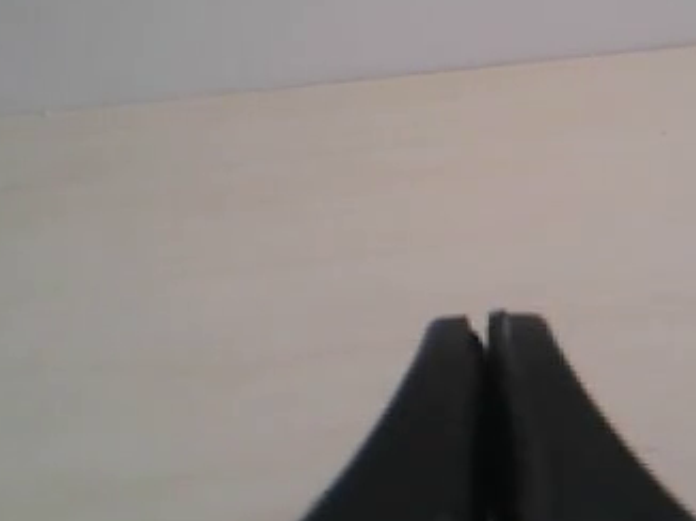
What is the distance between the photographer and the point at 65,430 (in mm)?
460

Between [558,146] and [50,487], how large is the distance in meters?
0.327

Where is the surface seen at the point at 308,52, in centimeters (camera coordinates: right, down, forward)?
(-2.7, -13.9, 70.2)

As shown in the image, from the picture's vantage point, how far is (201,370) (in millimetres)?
479

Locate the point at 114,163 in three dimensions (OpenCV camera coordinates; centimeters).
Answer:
(-14.0, -6.0, 65.7)

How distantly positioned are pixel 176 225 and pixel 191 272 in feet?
0.160

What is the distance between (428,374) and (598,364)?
0.357 meters

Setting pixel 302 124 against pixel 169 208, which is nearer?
pixel 169 208

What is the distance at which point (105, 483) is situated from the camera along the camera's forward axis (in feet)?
1.414

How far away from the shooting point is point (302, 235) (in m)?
0.560

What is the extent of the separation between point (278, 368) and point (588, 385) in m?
0.133

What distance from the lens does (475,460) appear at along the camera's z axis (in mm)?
91

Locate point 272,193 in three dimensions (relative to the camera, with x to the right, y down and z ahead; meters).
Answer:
(-0.042, -0.038, 0.600)

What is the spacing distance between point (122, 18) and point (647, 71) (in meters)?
0.347

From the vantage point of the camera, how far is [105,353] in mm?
499

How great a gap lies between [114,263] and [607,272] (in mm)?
250

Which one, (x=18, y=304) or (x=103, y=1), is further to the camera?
(x=103, y=1)

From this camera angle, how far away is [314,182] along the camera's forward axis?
1.987ft

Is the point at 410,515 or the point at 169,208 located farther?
the point at 169,208

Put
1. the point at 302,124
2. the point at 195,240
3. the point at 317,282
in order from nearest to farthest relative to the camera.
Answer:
the point at 317,282 → the point at 195,240 → the point at 302,124

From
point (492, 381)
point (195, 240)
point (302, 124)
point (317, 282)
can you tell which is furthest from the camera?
point (302, 124)

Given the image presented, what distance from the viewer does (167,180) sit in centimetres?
63.0

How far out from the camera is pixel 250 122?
2.231 ft
